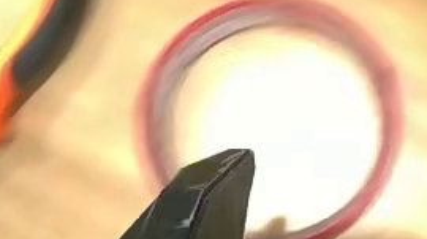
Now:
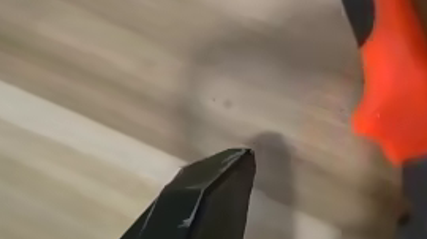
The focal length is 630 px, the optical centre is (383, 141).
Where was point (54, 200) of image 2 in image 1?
out of view
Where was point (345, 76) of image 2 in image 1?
out of view
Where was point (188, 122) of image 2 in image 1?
out of view
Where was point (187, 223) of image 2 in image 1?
on the gripper
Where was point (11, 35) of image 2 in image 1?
out of view
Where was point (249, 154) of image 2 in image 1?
on the gripper
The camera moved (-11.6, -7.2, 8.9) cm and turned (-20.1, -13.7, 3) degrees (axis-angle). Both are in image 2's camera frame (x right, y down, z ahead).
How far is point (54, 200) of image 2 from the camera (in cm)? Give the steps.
In image 1: out of view, so can't triangulate
Estimated depth ~ 16.3 cm
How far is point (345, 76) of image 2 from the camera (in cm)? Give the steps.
In image 1: out of view, so can't triangulate
Estimated depth ~ 14.6 cm
